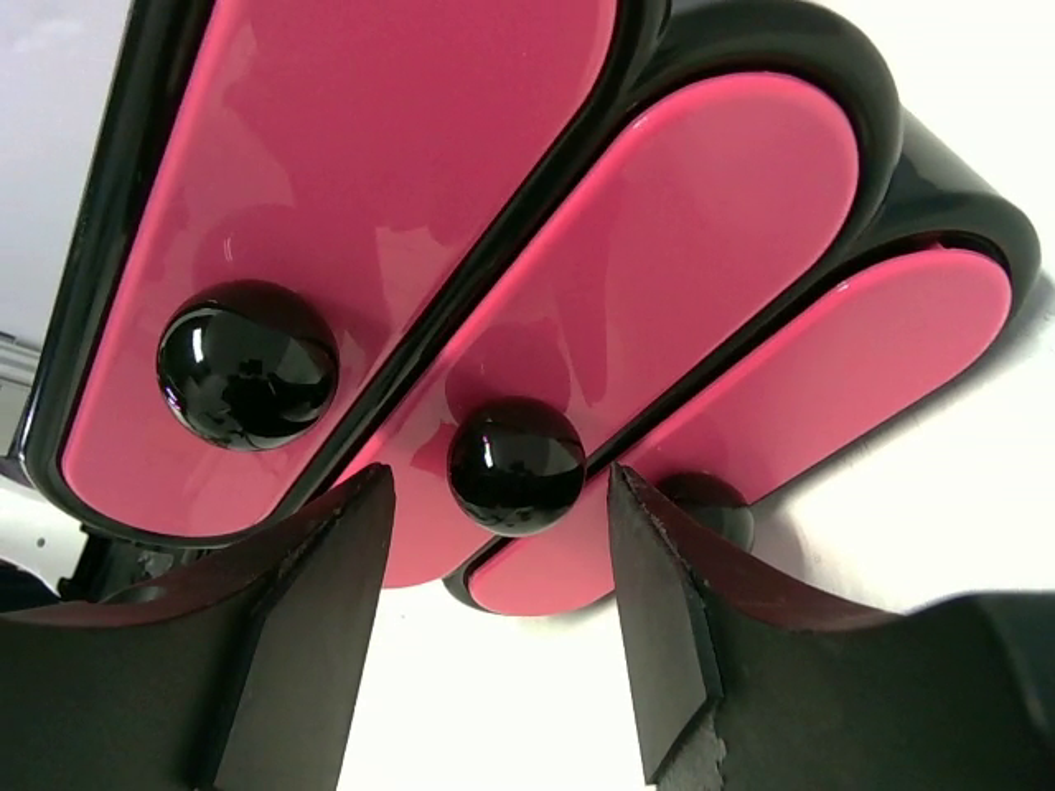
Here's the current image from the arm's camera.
If the picture loses rows of pixels from its bottom, does the dark knob at (701, 495) outlast the round black knob at (248, 358)?
No
If this photo were flipped upside down, would the round black knob at (248, 358) appear above the dark knob at (701, 495)?
No
Which direction, as seen by the camera, would carry the dark knob at (701, 495) away from the round black knob at (248, 358) rather than toward it: left or right?
Right
Trading the positions of the dark knob at (701, 495) and the round black knob at (248, 358), which of them, the dark knob at (701, 495) or the round black knob at (248, 358), moves to the right?
The round black knob
